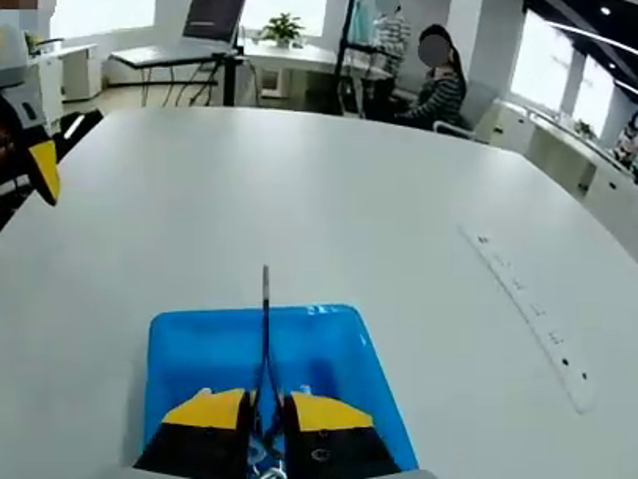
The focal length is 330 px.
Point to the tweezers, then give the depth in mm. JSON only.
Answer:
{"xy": [266, 333], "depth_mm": 187}

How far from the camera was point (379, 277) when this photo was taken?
0.312 metres

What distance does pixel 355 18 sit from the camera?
1605 mm

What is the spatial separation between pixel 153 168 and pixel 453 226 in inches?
16.31

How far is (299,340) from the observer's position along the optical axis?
203 mm

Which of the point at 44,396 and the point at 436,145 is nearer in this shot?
the point at 44,396

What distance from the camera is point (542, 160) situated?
8.293ft

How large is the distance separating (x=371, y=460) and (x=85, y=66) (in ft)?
14.756

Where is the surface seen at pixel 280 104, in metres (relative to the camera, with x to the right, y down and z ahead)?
(-0.364, -1.389, 3.197)

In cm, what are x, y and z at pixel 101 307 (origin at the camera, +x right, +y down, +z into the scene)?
(-16.7, 5.3, 21.4)

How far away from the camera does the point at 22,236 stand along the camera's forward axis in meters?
0.246

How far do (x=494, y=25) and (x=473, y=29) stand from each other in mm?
321

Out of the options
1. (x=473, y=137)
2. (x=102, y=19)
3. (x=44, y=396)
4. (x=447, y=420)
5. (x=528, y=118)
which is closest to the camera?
(x=44, y=396)

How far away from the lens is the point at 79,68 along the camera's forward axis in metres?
2.851

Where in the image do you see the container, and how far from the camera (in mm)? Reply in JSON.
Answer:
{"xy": [192, 363], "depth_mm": 183}

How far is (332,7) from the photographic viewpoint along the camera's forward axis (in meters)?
3.538

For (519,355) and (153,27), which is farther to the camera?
(153,27)

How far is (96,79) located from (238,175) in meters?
4.375

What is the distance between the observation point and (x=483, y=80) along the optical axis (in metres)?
3.547
